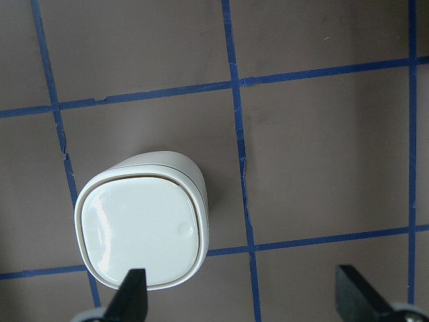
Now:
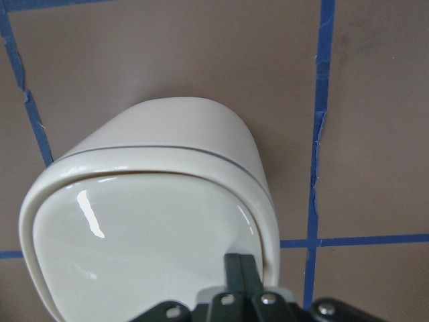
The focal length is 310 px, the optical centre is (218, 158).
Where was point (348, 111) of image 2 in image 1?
[258, 157]
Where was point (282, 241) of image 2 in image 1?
[231, 248]
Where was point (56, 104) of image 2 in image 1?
[83, 161]
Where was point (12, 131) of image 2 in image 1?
[53, 179]
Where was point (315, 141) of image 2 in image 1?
[242, 176]
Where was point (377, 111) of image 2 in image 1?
[275, 156]
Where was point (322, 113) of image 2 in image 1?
[243, 158]
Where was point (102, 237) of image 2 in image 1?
[118, 210]
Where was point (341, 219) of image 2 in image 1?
[267, 229]
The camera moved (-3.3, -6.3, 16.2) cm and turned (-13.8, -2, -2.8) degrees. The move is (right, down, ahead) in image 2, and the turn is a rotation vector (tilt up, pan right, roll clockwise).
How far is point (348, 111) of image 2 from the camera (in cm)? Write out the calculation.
Same point in image 1: (258, 157)
Lens distortion: small
Without the rotation = (258, 157) rotated by (13.8, 2, 2.8) degrees = (272, 83)
Parallax in x = 272 − 348 = -76 px
Pixels from centre = 272 − 218 = 54 px
Depth = (focal length × move right − pixels from centre × move ahead) / parallax = (310 × (-3.3) − 54 × 16.2) / (-76) = (-1023 − 874.8) / (-76) = -1897.8 / (-76) = 25.0 cm
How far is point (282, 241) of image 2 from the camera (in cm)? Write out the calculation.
Same point in image 1: (231, 248)
Lens distortion: small
Without the rotation = (231, 248) rotated by (13.8, 2, 2.8) degrees = (239, 172)
Parallax in y = 172 − 241 = -69 px
Pixels from centre = 172 − 158 = 14 px
Depth = (focal length × move down − pixels from centre × move ahead) / parallax = (310 × (-6.3) − 14 × 16.2) / (-69) = (-1953 − 226.8) / (-69) = -2179.8 / (-69) = 31.6 cm
